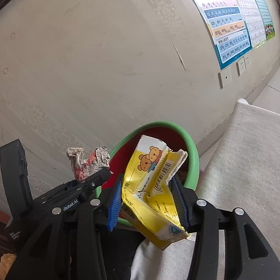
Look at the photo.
### Which of the wad @ (86, 163) and the flattened yellow carton @ (146, 194) is the camera farther from?
The wad lies farther out.

### Which of the spot at pixel (186, 74) and the spot at pixel (67, 69) is the camera farther from?
The spot at pixel (186, 74) lies farther out.

### Which of the spot at pixel (223, 228) and the spot at pixel (160, 221) is the camera farther from?
The spot at pixel (160, 221) lies farther out.

### Which of the spot at pixel (119, 180) and the spot at pixel (83, 229) is the camera farther from?
The spot at pixel (119, 180) lies farther out.

### How far is the spot at pixel (185, 225) from me, looking through this camera?
62mm, roughly.

